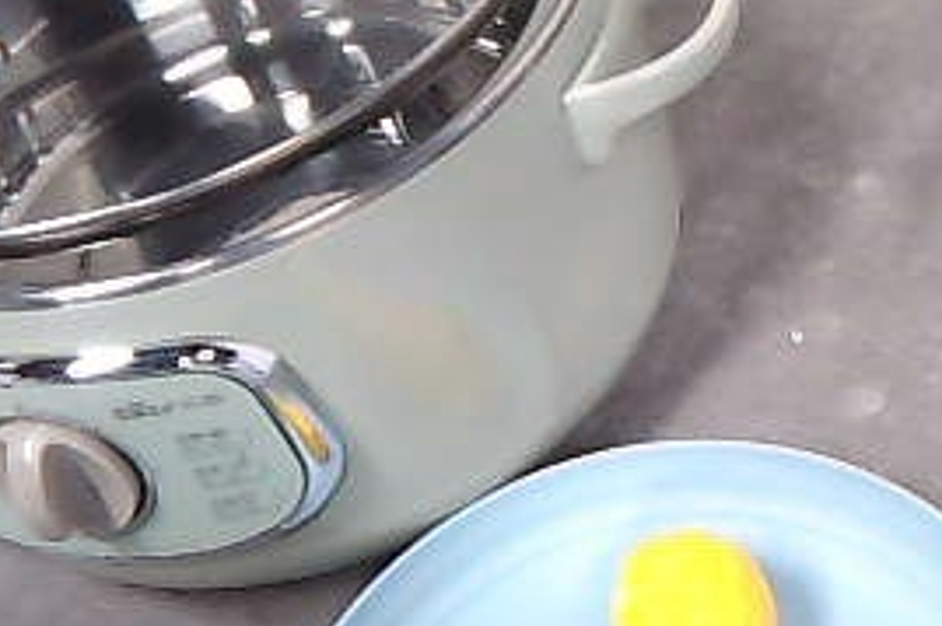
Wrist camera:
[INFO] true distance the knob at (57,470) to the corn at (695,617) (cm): 15.6
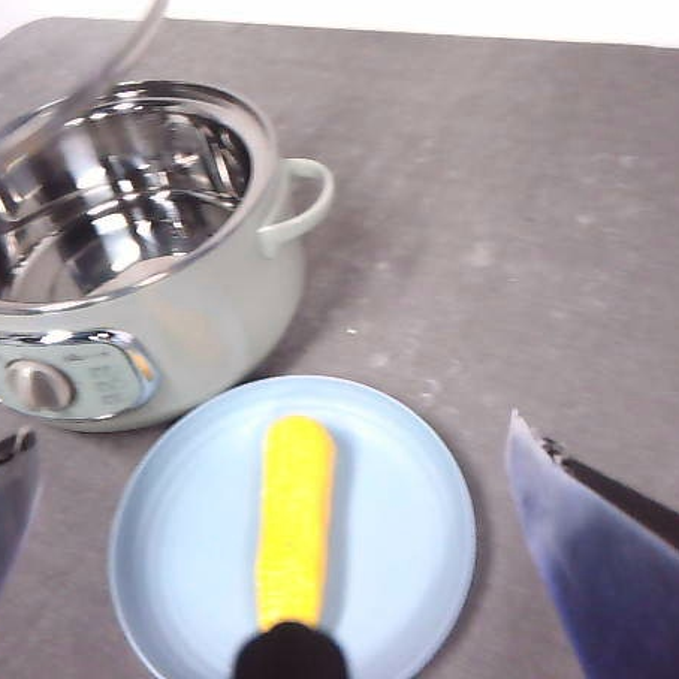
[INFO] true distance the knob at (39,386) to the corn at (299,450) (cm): 15.2
